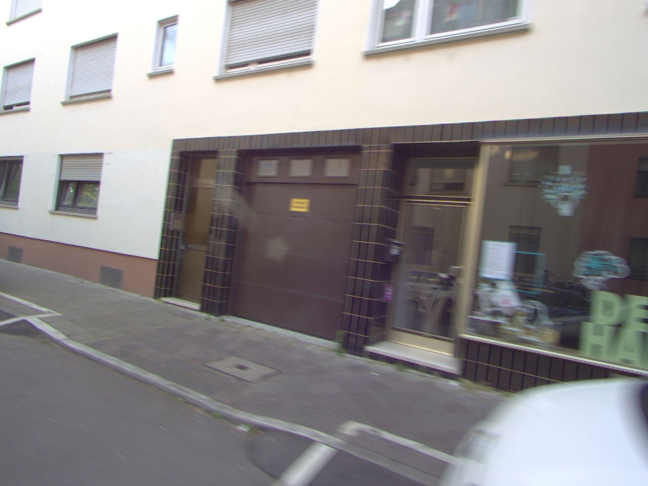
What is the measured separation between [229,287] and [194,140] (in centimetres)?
279

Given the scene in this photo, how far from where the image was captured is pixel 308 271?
6.44 m

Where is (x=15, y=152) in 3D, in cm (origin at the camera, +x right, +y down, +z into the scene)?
(-893, -251, 1164)

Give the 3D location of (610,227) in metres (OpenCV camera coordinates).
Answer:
(3.31, -0.17, 4.65)

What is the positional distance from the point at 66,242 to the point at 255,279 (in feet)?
19.3

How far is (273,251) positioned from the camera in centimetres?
683

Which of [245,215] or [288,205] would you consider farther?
[245,215]

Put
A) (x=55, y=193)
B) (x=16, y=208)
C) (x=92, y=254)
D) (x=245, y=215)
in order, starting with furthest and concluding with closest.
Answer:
(x=16, y=208) > (x=55, y=193) > (x=92, y=254) > (x=245, y=215)

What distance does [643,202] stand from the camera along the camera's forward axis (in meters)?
4.36

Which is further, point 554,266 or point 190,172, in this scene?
point 190,172

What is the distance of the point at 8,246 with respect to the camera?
11.5 meters

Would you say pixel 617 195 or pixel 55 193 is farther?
pixel 55 193

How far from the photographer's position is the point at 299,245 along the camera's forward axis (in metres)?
6.58

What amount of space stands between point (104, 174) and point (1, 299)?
338 centimetres

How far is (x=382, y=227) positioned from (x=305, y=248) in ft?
4.92

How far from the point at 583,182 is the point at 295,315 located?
4384mm

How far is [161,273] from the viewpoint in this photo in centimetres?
792

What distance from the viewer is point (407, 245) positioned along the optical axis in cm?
679

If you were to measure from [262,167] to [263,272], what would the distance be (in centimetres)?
196

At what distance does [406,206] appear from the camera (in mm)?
6005

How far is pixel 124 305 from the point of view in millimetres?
7388

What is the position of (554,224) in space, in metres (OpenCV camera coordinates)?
(2.83, -0.22, 4.92)

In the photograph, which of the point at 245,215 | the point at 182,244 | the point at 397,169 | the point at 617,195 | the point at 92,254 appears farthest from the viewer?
the point at 92,254
